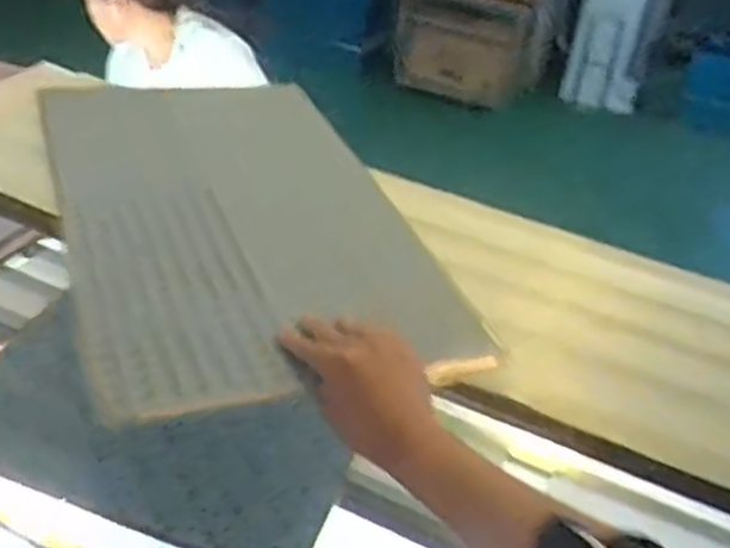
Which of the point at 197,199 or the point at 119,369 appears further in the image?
the point at 197,199

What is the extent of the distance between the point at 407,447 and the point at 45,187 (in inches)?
19.97

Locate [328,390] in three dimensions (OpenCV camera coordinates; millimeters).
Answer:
(-30, 93, 670)

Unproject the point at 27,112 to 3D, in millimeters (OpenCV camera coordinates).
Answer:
(-416, -199, 1020)

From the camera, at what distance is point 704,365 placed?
2.584 ft

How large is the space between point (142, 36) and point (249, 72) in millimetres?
270

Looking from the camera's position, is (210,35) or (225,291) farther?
(210,35)

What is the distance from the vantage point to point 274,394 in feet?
2.131

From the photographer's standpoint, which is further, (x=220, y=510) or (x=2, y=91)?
(x=2, y=91)

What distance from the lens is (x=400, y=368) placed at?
0.682m

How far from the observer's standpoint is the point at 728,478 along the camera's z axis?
0.661 meters

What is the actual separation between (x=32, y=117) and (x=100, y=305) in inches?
15.40

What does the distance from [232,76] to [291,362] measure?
1473 mm

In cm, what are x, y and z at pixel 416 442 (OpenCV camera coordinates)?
(3.8, 12.6, 62.9)

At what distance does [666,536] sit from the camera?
89.1 centimetres

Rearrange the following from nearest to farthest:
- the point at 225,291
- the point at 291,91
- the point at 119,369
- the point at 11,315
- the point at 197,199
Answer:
the point at 119,369 → the point at 225,291 → the point at 197,199 → the point at 11,315 → the point at 291,91

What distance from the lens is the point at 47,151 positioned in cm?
95.9

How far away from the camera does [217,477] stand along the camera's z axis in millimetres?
833

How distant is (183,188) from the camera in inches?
35.53

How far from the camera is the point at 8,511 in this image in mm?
1133

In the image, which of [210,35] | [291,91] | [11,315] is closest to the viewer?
[11,315]

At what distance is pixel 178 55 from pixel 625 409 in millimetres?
1565

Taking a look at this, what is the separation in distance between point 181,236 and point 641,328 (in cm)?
46.4
